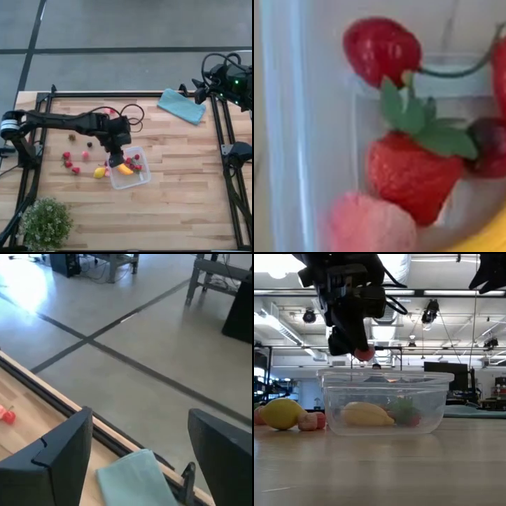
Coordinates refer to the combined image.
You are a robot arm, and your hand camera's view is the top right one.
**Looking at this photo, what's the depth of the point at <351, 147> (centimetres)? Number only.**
15.5

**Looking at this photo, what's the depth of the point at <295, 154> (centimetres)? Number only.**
15.3

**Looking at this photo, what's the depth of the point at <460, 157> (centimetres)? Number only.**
14.3

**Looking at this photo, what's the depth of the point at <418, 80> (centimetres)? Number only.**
15.9

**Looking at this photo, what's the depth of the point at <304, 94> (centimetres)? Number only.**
15.4

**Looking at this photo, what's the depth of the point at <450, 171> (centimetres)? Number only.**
14.2

